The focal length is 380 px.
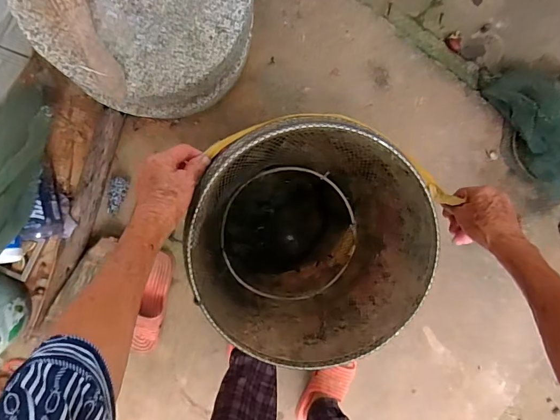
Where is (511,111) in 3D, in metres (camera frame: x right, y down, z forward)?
(0.469, -0.199, 0.768)

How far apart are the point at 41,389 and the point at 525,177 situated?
886 mm

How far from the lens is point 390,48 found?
2.485 ft

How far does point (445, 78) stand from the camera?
2.557 ft

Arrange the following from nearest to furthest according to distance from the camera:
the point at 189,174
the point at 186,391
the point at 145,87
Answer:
the point at 189,174 < the point at 145,87 < the point at 186,391

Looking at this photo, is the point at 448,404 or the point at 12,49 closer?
the point at 12,49

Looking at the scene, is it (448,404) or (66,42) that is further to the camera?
(448,404)

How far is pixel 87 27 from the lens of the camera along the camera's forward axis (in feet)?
1.65

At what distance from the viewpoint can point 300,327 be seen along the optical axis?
56.3cm

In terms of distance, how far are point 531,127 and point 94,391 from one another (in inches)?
32.98

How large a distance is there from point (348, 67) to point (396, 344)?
2.023 feet

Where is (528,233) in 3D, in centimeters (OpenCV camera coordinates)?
(55.5, 5.3, 84.8)

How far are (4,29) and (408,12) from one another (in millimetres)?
741

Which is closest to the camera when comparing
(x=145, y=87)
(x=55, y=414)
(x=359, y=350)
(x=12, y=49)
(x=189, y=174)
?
(x=55, y=414)

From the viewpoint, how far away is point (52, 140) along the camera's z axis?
734mm

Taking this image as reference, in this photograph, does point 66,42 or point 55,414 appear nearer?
point 55,414

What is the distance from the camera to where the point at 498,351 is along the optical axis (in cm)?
88.4

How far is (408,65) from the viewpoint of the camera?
76.6cm

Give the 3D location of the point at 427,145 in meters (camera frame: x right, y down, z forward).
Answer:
(0.313, -0.137, 0.805)

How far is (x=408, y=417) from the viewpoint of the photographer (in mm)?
912

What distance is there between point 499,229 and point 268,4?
57.3 cm

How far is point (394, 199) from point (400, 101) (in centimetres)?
31.0

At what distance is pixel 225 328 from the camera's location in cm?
46.4
